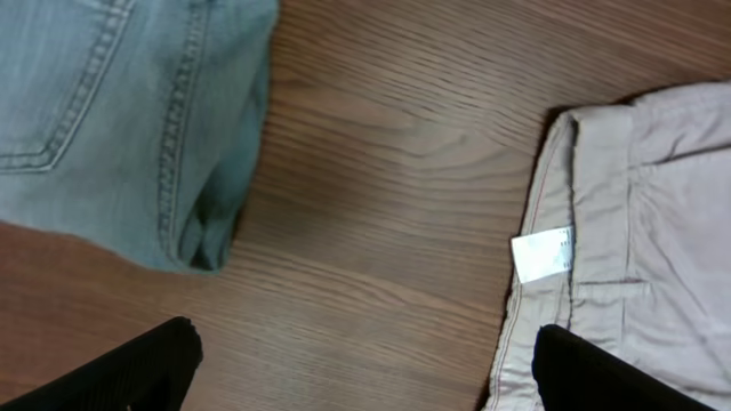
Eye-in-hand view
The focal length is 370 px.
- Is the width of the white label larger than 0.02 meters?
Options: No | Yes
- Yes
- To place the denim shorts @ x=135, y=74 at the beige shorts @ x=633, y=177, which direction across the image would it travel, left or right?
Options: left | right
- right
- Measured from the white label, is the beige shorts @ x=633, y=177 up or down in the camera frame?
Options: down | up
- up
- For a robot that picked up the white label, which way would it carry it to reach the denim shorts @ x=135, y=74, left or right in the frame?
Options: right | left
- left
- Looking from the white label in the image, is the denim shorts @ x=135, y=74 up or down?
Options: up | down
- up
